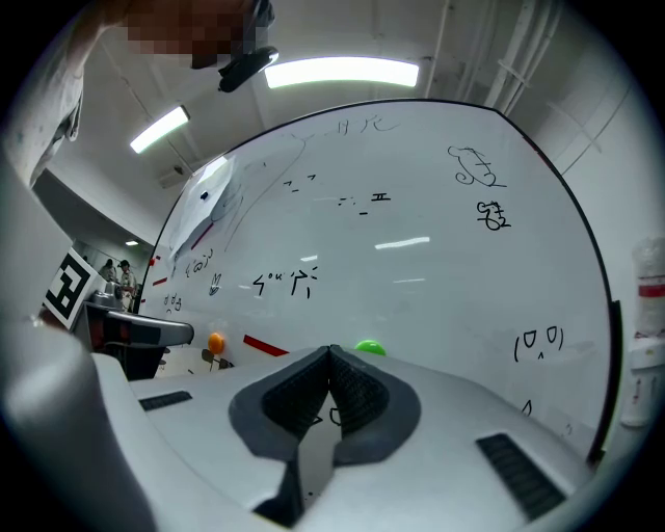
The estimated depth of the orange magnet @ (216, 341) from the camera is 17.5 centimeters.
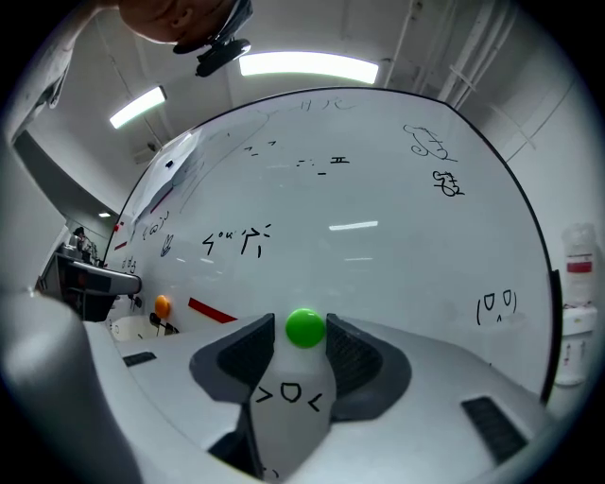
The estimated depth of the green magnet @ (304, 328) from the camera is 11.4 centimeters.
